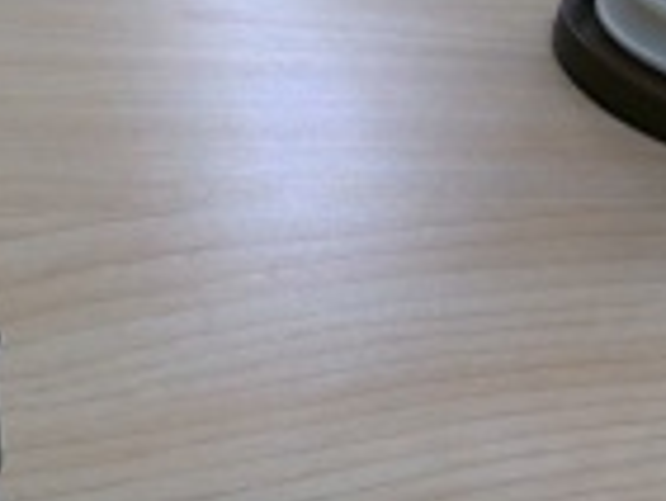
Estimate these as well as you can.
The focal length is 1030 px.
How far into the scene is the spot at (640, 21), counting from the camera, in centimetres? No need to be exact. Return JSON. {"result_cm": 29}
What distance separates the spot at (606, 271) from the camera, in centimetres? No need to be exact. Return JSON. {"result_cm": 23}
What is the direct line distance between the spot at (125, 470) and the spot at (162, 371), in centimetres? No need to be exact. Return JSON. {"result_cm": 2}
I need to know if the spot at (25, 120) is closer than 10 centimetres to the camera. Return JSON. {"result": false}
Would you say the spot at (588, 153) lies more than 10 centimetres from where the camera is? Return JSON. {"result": true}
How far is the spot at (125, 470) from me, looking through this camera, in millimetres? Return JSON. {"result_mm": 169}
